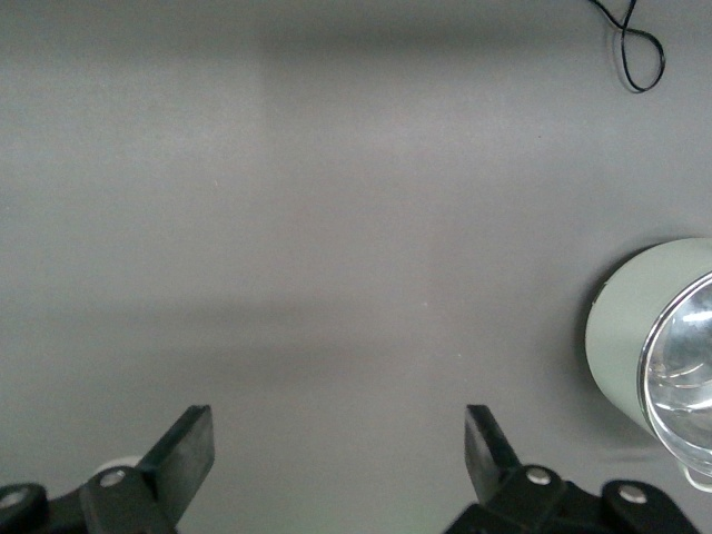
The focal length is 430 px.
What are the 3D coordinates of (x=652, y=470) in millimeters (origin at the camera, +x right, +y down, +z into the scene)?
(418, 287, 608)

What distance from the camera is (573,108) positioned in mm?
518

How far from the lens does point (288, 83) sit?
517 millimetres

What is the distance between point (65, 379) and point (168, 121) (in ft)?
1.259

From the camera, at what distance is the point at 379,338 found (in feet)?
1.889

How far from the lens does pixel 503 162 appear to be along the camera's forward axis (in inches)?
20.89

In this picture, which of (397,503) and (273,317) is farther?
(397,503)

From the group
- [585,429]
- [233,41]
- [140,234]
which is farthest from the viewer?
[585,429]

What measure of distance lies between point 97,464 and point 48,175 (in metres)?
0.409

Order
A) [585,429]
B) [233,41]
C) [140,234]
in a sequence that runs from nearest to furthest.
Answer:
[233,41] → [140,234] → [585,429]

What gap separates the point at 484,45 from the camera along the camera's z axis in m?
0.506

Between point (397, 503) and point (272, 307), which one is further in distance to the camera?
point (397, 503)

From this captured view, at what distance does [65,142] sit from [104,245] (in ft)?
0.440

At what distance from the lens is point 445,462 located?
0.610 meters

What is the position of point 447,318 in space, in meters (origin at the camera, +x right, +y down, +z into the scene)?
(0.117, 0.066, 0.569)

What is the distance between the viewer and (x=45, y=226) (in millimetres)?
554

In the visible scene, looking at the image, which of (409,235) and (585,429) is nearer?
(409,235)

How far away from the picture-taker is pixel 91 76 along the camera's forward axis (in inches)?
20.42

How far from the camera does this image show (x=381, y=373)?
0.585 metres

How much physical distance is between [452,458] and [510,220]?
342mm

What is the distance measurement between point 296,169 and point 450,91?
8.22 inches

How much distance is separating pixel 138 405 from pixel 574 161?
664 millimetres

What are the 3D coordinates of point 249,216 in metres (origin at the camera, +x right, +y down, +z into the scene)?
(-0.139, -0.067, 0.547)
